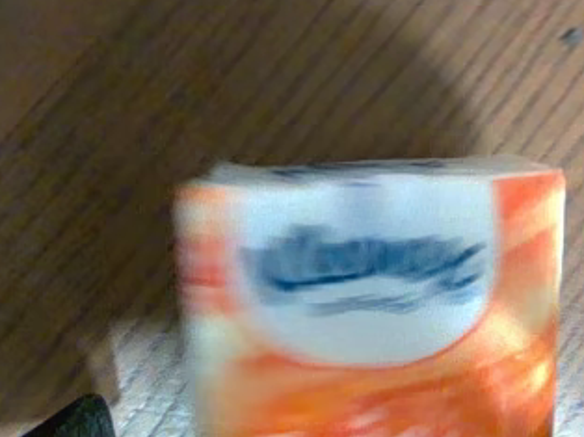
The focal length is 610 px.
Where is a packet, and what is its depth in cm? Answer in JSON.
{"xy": [371, 266], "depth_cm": 8.0}
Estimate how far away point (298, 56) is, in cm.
10.2
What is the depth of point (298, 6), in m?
0.100
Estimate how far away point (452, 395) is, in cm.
8.6
